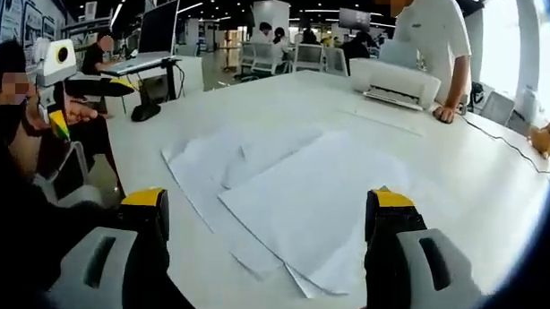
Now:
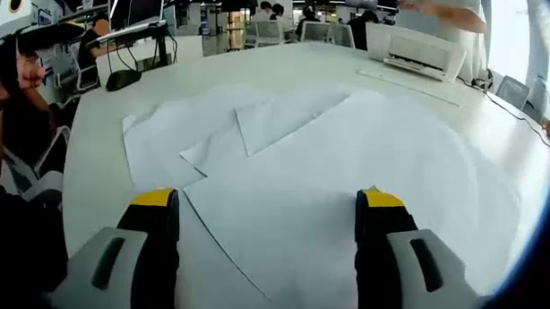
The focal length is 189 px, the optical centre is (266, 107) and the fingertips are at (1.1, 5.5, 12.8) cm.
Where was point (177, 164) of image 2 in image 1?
[210, 182]
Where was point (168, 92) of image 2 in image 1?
[186, 126]
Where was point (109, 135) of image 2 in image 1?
[154, 162]
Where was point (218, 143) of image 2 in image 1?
[233, 171]
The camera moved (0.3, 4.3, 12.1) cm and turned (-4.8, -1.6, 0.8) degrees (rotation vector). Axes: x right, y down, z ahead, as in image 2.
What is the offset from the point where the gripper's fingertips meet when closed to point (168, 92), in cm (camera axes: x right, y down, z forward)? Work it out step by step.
Match in image 1: (186, 126)
Lens distortion: too large to triangulate
Estimated depth ~ 29.3 cm
Right of the camera ~ -16.8 cm
Down from the camera ~ -2.5 cm
Offset = (right, down, depth) - fingertips = (-16.8, -2.5, 29.3) - (1.1, 5.5, 12.8) = (-17.9, -8.0, 16.5) cm
Between the fingers? no
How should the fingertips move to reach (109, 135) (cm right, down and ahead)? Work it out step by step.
Match in image 1: (154, 162)
Lens distortion: too large to triangulate
Estimated depth ~ 16.9 cm
Right of the camera ~ -19.1 cm
Down from the camera ~ 3.5 cm
Offset = (right, down, depth) - fingertips = (-19.1, 3.5, 16.9) - (1.1, 5.5, 12.8) = (-20.2, -2.0, 4.1) cm
Between the fingers? no
